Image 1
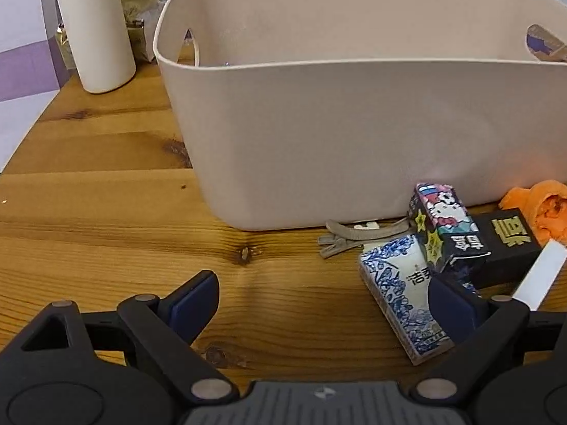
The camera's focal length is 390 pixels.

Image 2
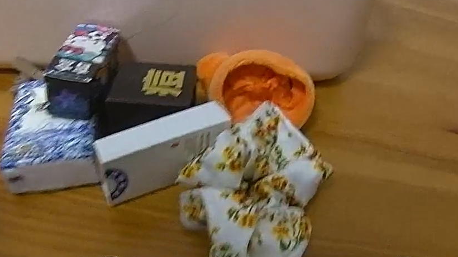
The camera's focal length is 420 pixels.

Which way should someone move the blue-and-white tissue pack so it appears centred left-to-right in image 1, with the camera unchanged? left
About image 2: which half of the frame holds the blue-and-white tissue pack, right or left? left
